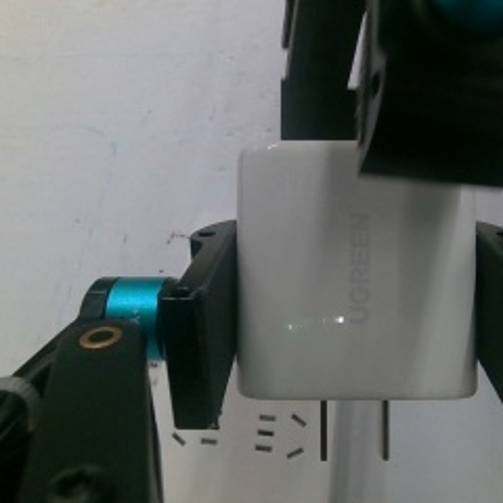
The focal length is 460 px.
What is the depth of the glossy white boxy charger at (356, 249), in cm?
9.4
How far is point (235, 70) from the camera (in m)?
0.336
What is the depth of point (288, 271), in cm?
9.3
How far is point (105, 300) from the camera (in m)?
0.085
